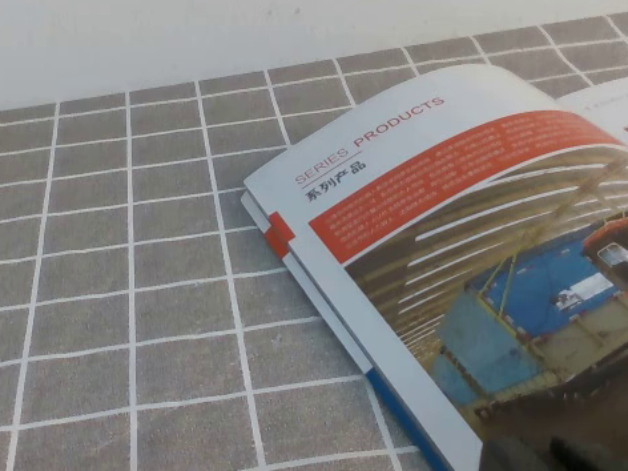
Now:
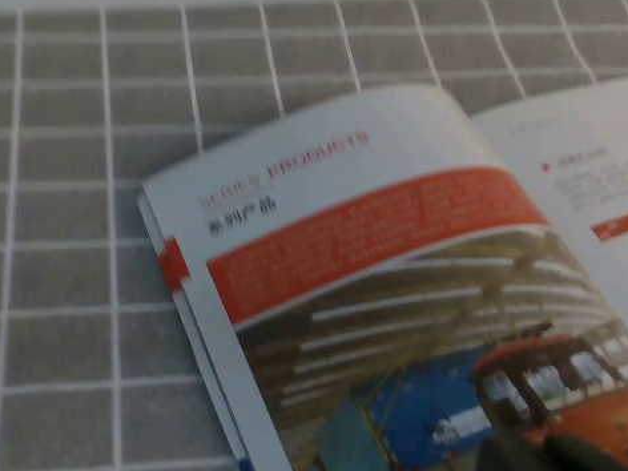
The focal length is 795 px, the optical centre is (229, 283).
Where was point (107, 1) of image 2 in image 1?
[199, 77]
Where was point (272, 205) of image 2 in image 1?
[362, 166]
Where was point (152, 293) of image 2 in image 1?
[263, 262]
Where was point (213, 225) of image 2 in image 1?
[310, 194]
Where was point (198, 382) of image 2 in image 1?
[317, 321]
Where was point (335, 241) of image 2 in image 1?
[428, 179]
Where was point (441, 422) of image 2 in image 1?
[562, 292]
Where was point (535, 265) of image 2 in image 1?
[627, 167]
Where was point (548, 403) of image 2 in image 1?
out of view
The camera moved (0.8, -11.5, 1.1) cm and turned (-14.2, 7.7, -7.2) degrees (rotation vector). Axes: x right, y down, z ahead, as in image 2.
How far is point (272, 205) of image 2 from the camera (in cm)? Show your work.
Same point in image 1: (362, 166)
Lens distortion: small
With the camera's turn undone = (362, 166) rotated by (14.2, -7.7, 7.2) degrees = (286, -31)
Parallax in y = -31 - 205 = -236 px
Pixels from centre = -31 - 283 = -314 px
Depth = (focal length × move down - pixels from centre × move ahead) / parallax = (795 × (-11.5) - (-314) × 1.1) / (-236) = (-9142.5 - (-345.4)) / (-236) = -8797.1 / (-236) = 37.3 cm
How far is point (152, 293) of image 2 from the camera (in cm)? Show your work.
Same point in image 1: (263, 262)
Lens distortion: small
With the camera's turn undone = (263, 262) rotated by (14.2, -7.7, 7.2) degrees = (170, 57)
Parallax in y = 57 - 293 = -236 px
Pixels from centre = 57 - 283 = -226 px
Depth = (focal length × move down - pixels from centre × move ahead) / parallax = (795 × (-11.5) - (-226) × 1.1) / (-236) = (-9142.5 - (-248.6)) / (-236) = -8893.9 / (-236) = 37.7 cm
